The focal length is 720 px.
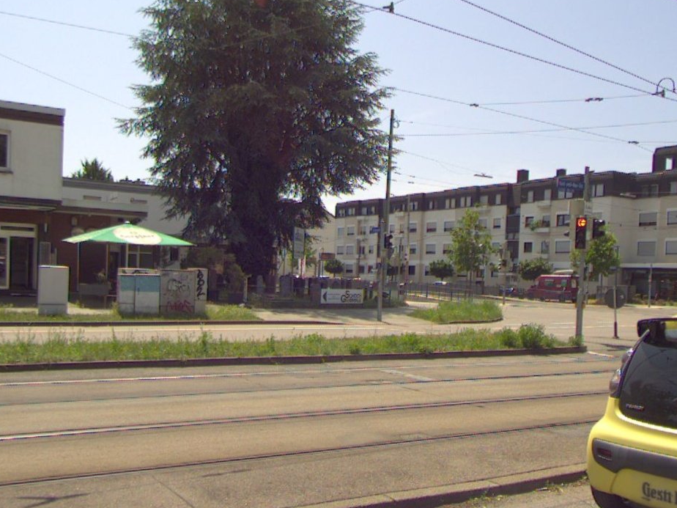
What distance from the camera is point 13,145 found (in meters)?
25.8

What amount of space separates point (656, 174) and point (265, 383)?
234ft

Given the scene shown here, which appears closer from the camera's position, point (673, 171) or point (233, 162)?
point (233, 162)

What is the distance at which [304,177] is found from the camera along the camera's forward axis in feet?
120

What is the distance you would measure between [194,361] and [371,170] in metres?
29.7

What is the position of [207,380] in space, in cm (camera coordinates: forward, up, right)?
(950, -162, -176)

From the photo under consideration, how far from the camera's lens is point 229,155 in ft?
121

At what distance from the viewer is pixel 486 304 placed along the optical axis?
1300 inches

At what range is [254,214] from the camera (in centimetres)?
3821

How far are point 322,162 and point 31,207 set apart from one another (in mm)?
15049

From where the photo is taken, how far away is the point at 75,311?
2078cm

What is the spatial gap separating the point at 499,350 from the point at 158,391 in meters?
8.57

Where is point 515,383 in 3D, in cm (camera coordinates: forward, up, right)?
(1045, -179, 253)

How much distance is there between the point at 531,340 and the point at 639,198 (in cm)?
6489

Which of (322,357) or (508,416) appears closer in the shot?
(508,416)

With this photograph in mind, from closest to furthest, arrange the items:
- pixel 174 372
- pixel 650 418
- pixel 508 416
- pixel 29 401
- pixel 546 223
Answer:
pixel 650 418, pixel 29 401, pixel 508 416, pixel 174 372, pixel 546 223

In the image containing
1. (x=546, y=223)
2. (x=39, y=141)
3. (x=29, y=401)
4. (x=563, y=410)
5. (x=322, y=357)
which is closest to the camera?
(x=29, y=401)

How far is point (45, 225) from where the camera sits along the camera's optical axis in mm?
28283

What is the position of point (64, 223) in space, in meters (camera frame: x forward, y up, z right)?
(29.84, 1.19, -11.52)

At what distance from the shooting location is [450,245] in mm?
79739

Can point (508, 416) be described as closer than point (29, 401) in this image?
No

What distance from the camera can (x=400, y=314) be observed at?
2812 cm

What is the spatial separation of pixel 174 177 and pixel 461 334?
78.7 feet
